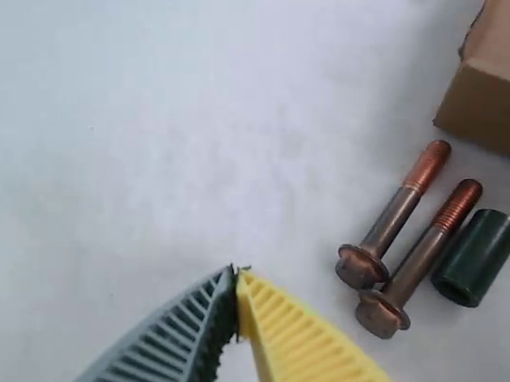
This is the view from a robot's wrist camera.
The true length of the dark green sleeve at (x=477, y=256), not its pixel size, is four centimetres.
